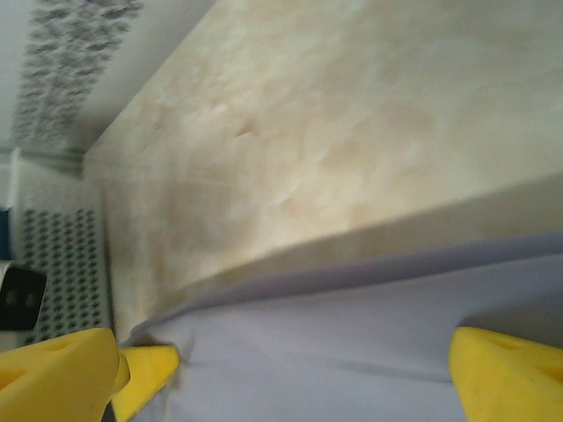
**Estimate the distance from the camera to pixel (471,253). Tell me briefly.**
10.8 centimetres or so.

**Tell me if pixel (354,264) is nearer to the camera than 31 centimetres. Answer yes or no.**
yes

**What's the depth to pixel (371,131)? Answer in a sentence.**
The depth is 15.3 centimetres.

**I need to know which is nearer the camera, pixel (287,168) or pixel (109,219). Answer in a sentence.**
The closer one is pixel (287,168).

